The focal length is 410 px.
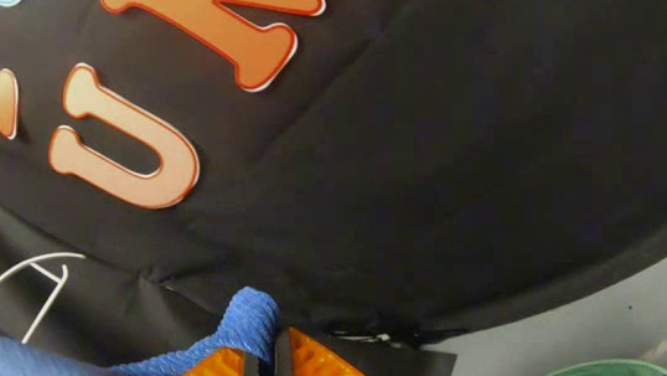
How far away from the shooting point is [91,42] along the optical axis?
519 mm

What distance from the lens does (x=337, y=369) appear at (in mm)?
114

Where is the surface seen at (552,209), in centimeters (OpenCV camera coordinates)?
(45.2, 5.4, 73.2)

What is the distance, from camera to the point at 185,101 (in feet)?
1.953

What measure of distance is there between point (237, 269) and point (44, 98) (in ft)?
2.012

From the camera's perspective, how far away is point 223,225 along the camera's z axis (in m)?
0.797

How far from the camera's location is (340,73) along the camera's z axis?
0.566 m

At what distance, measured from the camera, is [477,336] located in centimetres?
130.8

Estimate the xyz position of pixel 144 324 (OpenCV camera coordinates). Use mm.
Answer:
(-415, 364, 791)

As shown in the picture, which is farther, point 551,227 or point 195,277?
point 195,277

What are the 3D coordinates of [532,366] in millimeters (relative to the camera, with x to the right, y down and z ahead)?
(662, 640, 1046)

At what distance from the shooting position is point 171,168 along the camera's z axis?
0.667m

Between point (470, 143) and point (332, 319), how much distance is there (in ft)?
2.307

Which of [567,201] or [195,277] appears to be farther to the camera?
[195,277]

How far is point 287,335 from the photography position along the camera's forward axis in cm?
13.1

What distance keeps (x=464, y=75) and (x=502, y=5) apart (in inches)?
5.26

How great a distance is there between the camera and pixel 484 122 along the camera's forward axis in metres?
0.605

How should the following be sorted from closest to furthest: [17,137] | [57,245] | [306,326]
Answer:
[17,137], [57,245], [306,326]

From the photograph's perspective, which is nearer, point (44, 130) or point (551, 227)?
point (44, 130)

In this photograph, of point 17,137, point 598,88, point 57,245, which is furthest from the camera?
point 57,245

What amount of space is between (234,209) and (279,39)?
15.35 inches

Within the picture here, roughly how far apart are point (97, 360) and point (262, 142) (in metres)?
0.651

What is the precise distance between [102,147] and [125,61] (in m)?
0.200
